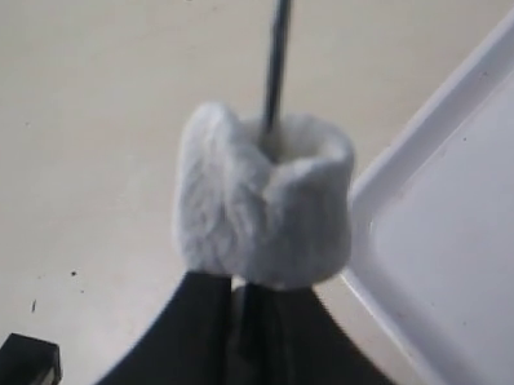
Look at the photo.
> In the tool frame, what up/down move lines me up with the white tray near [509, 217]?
Down 59 millimeters.
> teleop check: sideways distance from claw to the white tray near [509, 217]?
Right 112 millimeters.
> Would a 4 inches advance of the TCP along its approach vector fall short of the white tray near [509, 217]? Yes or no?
Yes.
